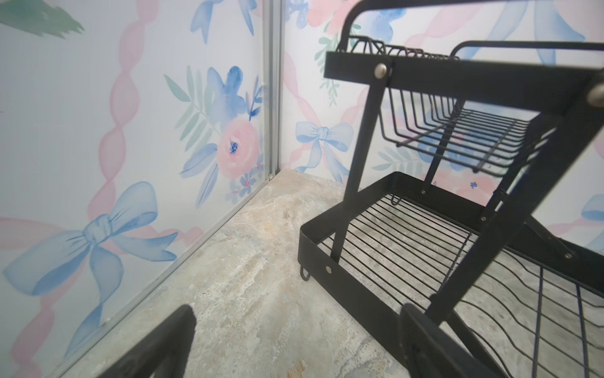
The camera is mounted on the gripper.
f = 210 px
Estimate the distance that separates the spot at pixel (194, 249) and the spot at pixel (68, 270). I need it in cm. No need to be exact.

17

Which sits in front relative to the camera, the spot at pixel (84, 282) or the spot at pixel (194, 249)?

spot at pixel (84, 282)

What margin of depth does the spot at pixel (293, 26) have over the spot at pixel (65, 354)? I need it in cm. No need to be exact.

19

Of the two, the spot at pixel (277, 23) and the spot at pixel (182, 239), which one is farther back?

spot at pixel (277, 23)

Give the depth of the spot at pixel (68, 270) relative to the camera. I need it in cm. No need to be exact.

22

